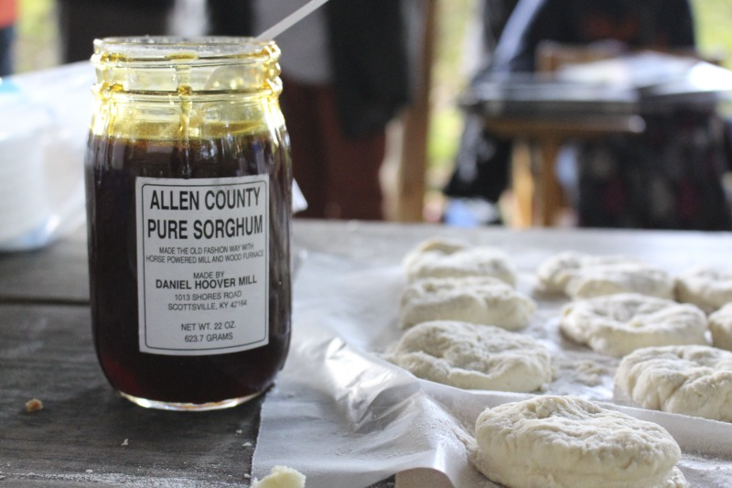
What would the flour-dusted biscuit at <473, 357> measure tip to tip?
A: 4 cm B: 6 cm
B
How wide is the glass mason jar at <189, 221> from the gripper's point of view?
A: 7 cm B: 14 cm
A
How do the ribbed glass jar neck and the glass mason jar at <189, 221> compare in size? Which is bigger?
A: the ribbed glass jar neck B: the glass mason jar
B
Figure out the length of the jar lid rim.
A: 7 cm B: 30 cm C: 63 cm D: 14 cm
A
In the real world, how wide is the white paper label?
A: 9 cm B: 35 cm C: 18 cm D: 5 cm
D
Depth of the flour-dusted biscuit at <473, 357> from the viewer?
A: 26 cm B: 53 cm
B
Compute the depth of the ribbed glass jar neck in camera coordinates.
A: 29 cm B: 18 cm C: 48 cm D: 11 cm
C
